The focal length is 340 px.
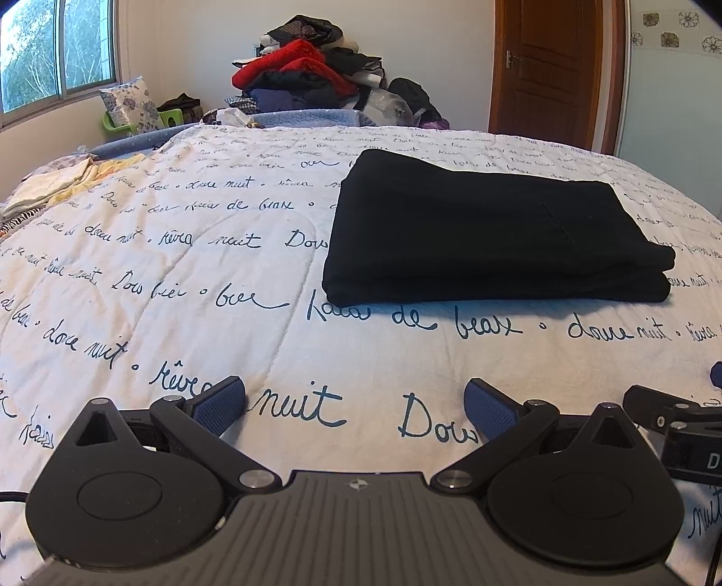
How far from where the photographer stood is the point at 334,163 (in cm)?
41.3

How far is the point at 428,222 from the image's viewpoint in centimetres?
21.4

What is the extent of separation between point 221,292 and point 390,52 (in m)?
2.448

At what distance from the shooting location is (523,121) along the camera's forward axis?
2.010 metres

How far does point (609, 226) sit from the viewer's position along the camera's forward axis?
21.9 centimetres

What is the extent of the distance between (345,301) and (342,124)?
927 mm

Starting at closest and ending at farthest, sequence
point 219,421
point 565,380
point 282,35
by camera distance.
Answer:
point 219,421 < point 565,380 < point 282,35

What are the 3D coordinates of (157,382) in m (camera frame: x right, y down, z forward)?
(-0.105, 0.040, 0.153)

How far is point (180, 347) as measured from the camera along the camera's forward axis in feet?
0.565

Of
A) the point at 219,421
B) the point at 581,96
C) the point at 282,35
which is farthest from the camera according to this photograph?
the point at 581,96

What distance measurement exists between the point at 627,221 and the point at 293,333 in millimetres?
298

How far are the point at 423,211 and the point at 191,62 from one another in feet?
9.584

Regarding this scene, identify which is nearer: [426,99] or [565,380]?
[565,380]

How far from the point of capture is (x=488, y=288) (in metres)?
0.187

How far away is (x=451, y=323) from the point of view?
0.603 ft

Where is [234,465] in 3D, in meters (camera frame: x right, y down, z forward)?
(-0.027, 0.035, 0.065)

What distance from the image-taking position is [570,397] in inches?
5.47

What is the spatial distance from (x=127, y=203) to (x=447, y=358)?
421 millimetres

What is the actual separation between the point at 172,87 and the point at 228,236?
2.921 metres

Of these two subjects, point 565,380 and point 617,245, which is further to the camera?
point 617,245

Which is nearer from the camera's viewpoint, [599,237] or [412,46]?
[599,237]

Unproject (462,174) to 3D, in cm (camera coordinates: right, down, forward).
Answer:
(10.5, -13.1, 30.8)

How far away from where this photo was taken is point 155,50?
5.873 feet
